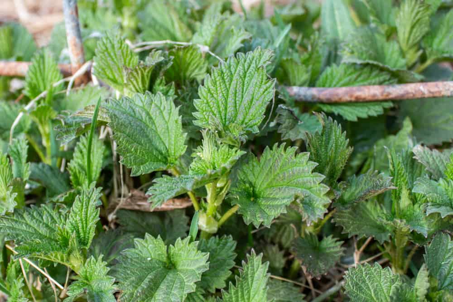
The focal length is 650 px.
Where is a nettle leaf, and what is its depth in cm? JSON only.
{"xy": [279, 186], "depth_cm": 34.1}
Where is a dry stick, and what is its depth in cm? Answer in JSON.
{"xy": [37, 268], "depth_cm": 35.6}
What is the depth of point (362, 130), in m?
0.460
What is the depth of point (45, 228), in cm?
35.3
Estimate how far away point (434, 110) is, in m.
0.469
